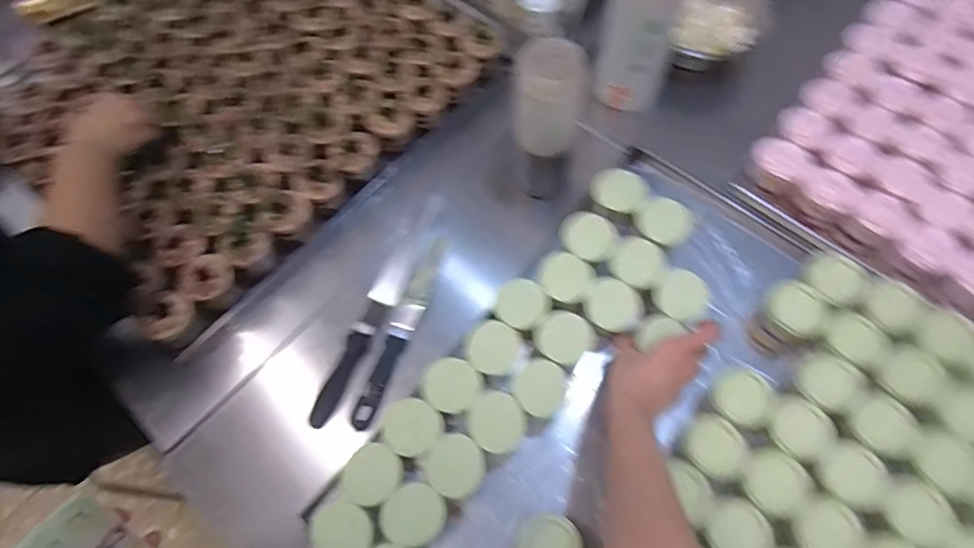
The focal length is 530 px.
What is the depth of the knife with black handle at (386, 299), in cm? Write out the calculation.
Opposite edges: (435, 196), (321, 428)
Actual size ≈ 31.7 cm
Apparent size = √((435 − 321)² + (428 − 196)²) = 258 px
Distance from the camera = focal length × actual size ÷ apparent size = 530 × 31.7 ÷ 258 = 65.1 cm
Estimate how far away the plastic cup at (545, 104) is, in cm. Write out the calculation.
Opposite edges: (555, 37), (542, 156)
Actual size ≈ 13.6 cm
Apparent size = √((555 − 542)² + (156 − 37)²) = 120 px
Distance from the camera = focal length × actual size ÷ apparent size = 530 × 13.6 ÷ 120 = 60.1 cm
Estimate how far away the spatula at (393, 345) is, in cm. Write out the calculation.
Opposite edges: (444, 238), (353, 427)
Actual size ≈ 25.6 cm
Apparent size = √((444 − 353)² + (427 − 238)²) = 210 px
Distance from the camera = focal length × actual size ÷ apparent size = 530 × 25.6 ÷ 210 = 64.6 cm
